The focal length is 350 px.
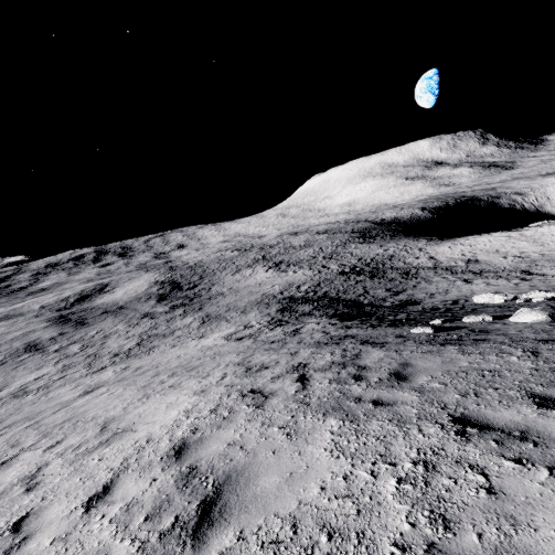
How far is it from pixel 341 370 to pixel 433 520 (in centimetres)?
469

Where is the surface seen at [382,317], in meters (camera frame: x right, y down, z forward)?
(5.36, 2.05, 18.71)

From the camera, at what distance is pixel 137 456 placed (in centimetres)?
568

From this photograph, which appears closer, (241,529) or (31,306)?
(241,529)

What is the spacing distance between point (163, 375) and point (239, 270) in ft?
171

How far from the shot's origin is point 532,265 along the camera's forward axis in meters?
32.4

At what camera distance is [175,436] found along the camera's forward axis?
604 centimetres

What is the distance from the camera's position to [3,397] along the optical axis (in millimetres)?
19026

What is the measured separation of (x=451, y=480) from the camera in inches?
134

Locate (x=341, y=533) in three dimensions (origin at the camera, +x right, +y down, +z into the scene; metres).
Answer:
(0.53, 2.16, 3.12)

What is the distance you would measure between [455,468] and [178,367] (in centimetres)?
1218

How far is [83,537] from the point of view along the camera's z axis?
3933 mm

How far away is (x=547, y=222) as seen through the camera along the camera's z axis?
50.0m

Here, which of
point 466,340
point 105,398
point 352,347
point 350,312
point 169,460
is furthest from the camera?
point 350,312

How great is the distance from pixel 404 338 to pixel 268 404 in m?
5.31

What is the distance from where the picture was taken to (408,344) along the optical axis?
29.4 ft

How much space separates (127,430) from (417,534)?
6.13 meters

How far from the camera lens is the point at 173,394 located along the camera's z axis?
9176mm

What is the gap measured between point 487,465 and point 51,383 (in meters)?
22.5

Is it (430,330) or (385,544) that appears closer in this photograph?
(385,544)

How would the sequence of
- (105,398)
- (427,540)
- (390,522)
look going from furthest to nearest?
(105,398) > (390,522) > (427,540)

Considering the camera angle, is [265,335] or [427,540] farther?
[265,335]

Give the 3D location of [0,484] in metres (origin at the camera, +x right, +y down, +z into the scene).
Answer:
(-5.08, 3.81, 6.34)
